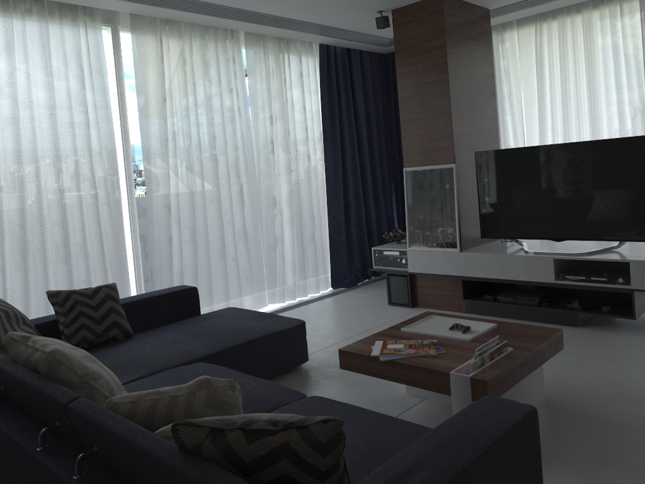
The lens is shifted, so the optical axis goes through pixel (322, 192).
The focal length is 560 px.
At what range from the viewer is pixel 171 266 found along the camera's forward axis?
4419 millimetres

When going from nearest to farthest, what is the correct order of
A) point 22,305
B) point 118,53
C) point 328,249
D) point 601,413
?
1. point 601,413
2. point 22,305
3. point 118,53
4. point 328,249

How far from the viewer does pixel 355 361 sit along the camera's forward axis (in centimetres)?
270

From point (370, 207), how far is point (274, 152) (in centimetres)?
145

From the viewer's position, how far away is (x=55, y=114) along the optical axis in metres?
3.86

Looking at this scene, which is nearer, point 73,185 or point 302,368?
point 302,368

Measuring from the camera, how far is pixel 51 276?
387 cm

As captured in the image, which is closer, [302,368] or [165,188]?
[302,368]

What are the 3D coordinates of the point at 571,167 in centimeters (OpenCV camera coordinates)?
(177, -18, 396)

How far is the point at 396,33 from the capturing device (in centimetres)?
471

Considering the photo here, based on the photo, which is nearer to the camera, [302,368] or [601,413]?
[601,413]

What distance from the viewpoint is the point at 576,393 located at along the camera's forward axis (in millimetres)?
2820

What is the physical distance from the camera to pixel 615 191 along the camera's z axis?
12.4 feet

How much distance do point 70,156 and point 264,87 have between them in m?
1.90

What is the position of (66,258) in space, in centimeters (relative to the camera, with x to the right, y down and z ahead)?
(-179, 46, 389)

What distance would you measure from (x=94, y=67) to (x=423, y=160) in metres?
2.67

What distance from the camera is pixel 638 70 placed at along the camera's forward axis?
15.8 feet

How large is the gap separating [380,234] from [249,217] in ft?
6.26

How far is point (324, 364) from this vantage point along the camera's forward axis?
3560 mm

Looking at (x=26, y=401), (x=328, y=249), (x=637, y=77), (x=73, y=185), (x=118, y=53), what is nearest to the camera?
(x=26, y=401)

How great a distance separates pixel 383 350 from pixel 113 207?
8.19 feet

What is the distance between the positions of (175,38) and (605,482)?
13.5ft

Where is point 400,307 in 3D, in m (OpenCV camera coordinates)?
(0.68, 1.00, 4.83)
